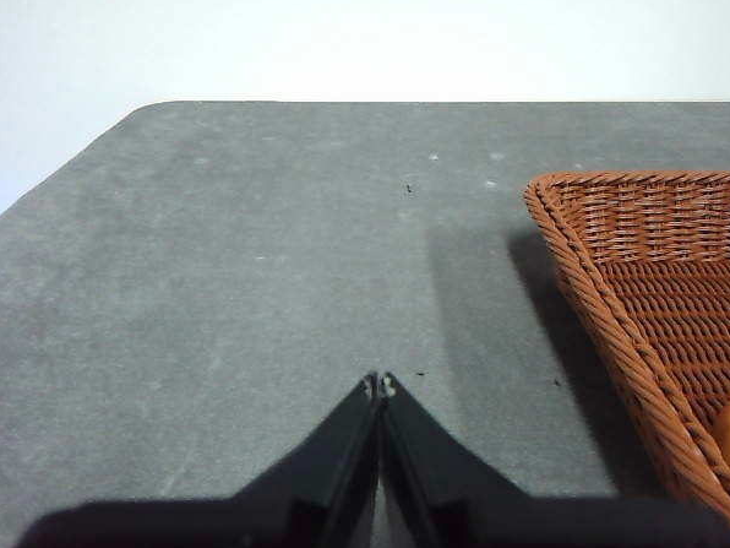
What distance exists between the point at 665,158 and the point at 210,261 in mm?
457

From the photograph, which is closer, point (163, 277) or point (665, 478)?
point (665, 478)

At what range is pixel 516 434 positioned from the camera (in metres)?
0.268

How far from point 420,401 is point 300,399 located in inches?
2.45

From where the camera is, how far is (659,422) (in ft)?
0.642

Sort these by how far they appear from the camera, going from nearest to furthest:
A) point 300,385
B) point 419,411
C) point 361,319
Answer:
1. point 419,411
2. point 300,385
3. point 361,319

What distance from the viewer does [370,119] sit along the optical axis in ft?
2.222

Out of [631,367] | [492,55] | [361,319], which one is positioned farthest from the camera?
[492,55]

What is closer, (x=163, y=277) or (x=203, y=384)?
(x=203, y=384)

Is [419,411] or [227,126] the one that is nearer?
[419,411]

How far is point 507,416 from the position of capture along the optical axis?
0.278 metres

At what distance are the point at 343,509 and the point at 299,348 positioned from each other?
0.241m

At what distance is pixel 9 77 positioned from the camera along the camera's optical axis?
71.8 cm

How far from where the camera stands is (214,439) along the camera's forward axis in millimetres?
268

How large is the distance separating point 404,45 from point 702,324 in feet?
1.705

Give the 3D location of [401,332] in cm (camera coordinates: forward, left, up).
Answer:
(33.4, -2.2, -3.6)

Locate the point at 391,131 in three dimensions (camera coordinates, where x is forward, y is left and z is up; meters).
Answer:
(0.641, -0.030, 0.164)

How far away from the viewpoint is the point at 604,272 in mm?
367

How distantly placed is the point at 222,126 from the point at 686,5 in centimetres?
58.2

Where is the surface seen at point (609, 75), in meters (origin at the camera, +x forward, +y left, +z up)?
(0.721, -0.317, 0.258)

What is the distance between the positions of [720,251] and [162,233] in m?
0.407

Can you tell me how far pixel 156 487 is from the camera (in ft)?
0.807

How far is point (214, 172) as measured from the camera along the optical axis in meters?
0.541
